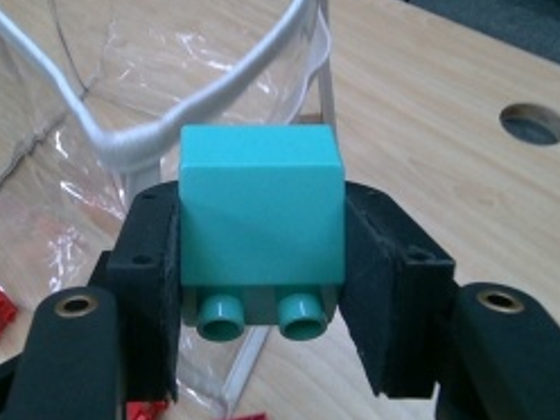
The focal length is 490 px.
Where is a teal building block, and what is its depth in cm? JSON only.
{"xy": [260, 186], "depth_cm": 9.5}
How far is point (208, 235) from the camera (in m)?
0.10
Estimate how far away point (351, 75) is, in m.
0.44
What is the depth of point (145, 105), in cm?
43.6
